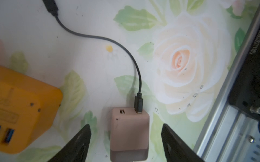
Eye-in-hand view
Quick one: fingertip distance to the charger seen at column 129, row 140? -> about 0.9 cm
